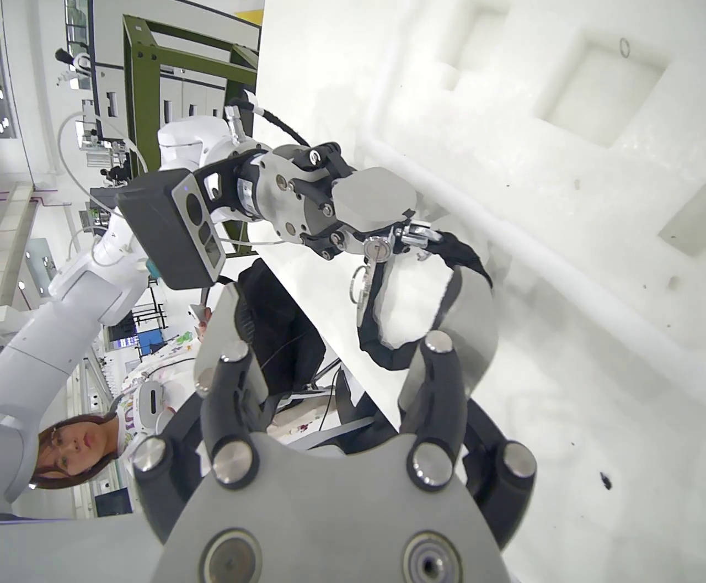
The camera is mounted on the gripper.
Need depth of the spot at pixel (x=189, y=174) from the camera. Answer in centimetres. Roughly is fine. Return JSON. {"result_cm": 15}
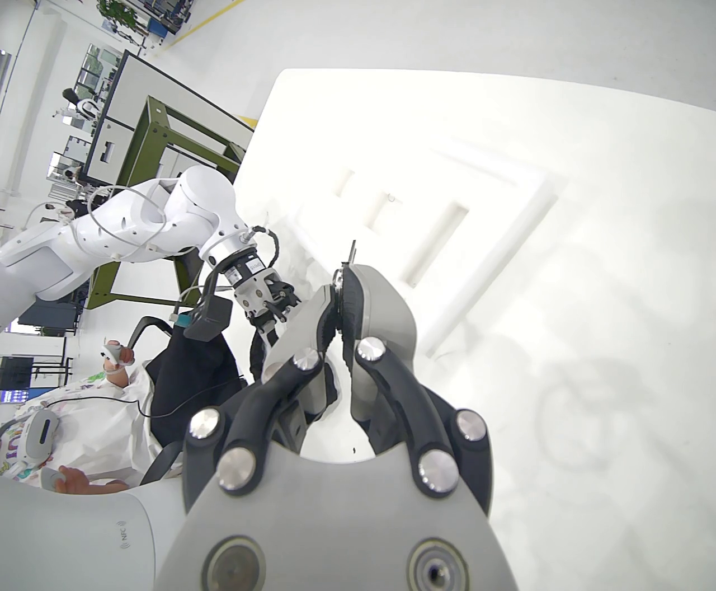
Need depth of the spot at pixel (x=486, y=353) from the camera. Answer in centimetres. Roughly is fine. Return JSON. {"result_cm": 26}
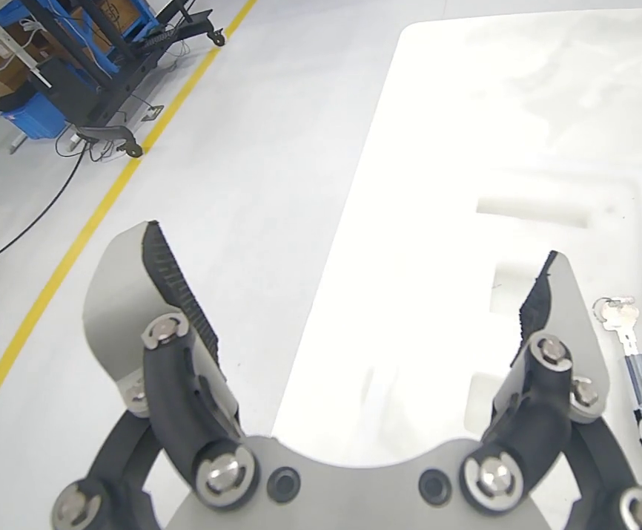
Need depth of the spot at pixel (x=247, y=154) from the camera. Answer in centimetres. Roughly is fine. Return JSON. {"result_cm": 156}
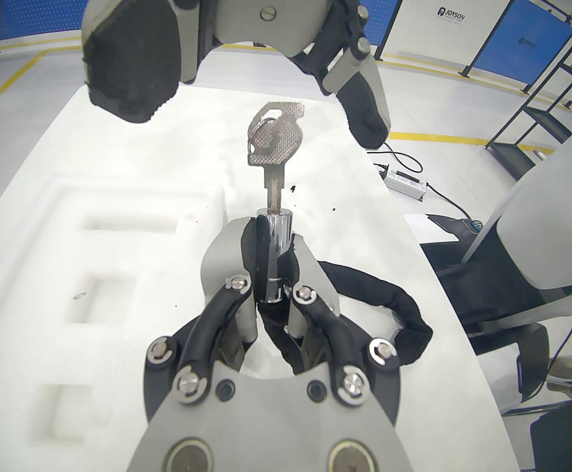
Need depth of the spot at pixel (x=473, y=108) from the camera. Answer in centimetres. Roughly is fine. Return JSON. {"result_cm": 228}
